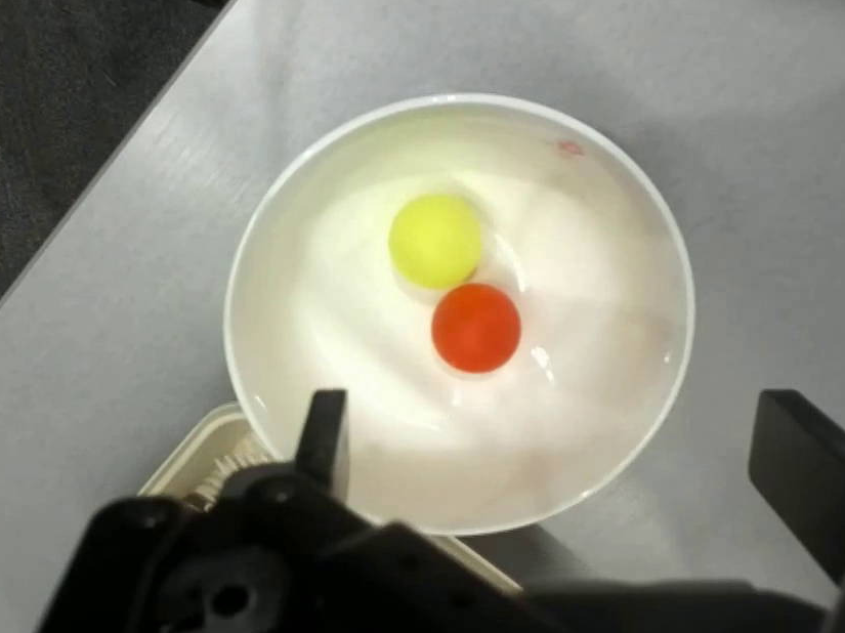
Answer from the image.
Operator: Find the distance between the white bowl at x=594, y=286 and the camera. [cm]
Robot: 32.2 cm
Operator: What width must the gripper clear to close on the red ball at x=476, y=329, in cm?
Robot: 3.8 cm
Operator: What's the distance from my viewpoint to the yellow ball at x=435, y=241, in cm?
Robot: 30.5 cm
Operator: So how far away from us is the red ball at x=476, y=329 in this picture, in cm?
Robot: 31.7 cm
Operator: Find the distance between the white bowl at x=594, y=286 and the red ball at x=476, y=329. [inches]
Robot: 2.1 in
